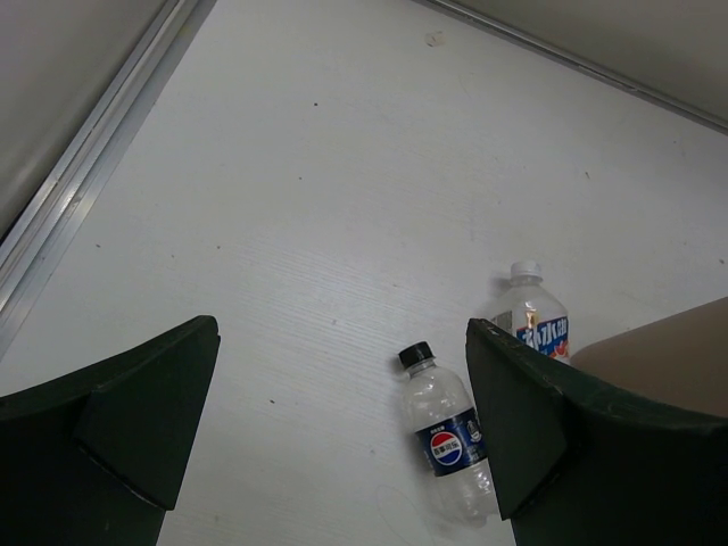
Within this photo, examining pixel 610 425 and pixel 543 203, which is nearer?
pixel 610 425

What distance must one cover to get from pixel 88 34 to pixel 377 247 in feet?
1.24

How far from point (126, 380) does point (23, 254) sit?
0.43 metres

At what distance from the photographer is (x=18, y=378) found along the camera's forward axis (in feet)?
1.21

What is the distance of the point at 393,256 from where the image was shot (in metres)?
0.47

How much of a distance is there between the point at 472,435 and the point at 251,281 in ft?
0.80

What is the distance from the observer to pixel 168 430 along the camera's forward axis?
0.11 m

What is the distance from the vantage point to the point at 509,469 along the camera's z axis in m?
0.11

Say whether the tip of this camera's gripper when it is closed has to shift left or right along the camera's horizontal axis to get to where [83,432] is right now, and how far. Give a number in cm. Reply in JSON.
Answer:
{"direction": "left", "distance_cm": 4.3}

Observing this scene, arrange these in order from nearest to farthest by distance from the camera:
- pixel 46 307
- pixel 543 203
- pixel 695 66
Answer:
pixel 46 307 → pixel 543 203 → pixel 695 66

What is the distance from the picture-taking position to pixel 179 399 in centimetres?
12.0

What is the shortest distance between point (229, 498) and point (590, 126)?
616 millimetres

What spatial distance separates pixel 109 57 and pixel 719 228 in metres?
0.79

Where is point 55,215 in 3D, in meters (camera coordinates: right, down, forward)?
(-0.296, -0.061, 0.436)

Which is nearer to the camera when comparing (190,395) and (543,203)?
(190,395)

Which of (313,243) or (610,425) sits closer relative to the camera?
(610,425)

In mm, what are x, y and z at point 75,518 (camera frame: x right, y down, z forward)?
(-50, 43, 78)

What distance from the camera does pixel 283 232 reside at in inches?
17.96

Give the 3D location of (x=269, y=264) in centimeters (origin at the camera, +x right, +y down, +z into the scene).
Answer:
(-8.5, -1.3, 44.2)

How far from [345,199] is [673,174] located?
1.512 ft

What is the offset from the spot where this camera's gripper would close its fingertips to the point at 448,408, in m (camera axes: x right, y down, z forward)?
(0.085, 0.096, 0.232)

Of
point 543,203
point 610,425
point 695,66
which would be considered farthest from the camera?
point 695,66

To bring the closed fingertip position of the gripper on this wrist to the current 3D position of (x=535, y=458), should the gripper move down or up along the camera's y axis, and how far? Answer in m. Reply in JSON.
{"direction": "down", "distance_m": 0.021}

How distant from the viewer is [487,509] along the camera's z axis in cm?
36.4

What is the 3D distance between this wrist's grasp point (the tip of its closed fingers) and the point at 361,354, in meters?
0.29

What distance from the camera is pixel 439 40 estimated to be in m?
0.59

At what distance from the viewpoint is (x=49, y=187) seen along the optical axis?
0.45m
